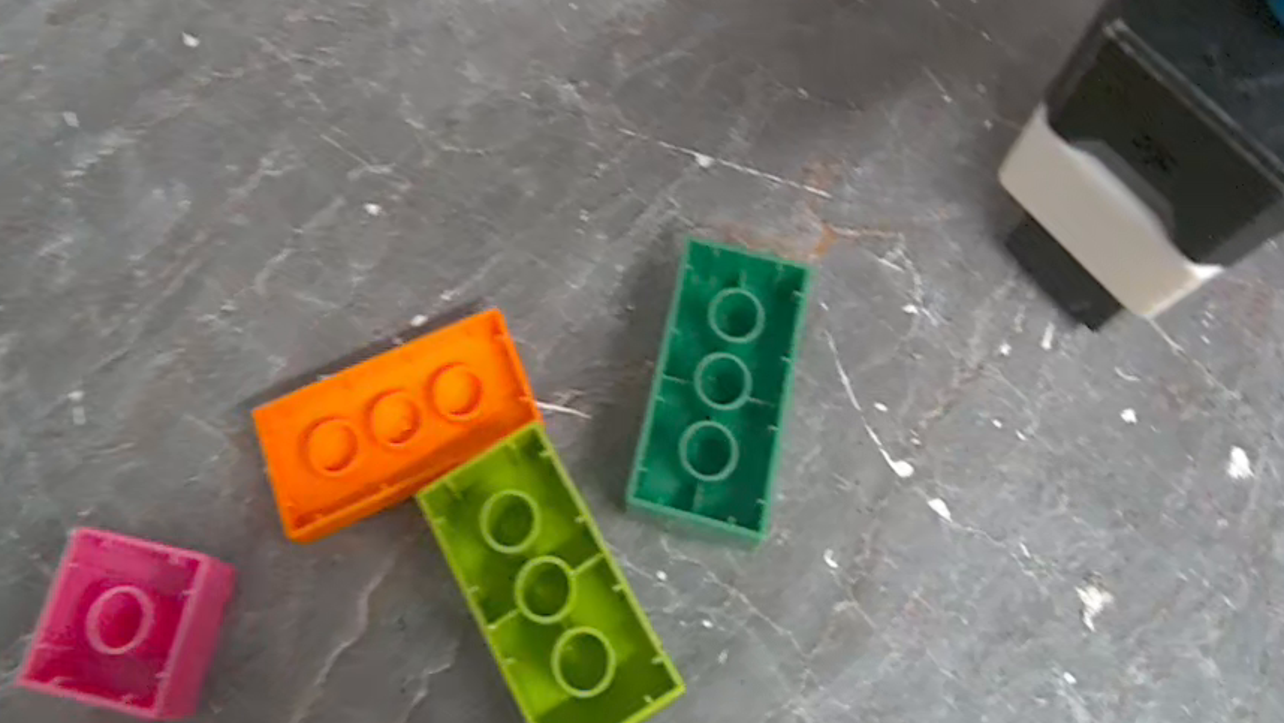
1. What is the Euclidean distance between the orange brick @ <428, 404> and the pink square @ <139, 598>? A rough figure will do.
0.07m
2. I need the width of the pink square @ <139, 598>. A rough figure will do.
0.04m
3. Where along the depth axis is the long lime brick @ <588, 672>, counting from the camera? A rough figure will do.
0.21m
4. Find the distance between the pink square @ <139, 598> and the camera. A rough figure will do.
0.22m
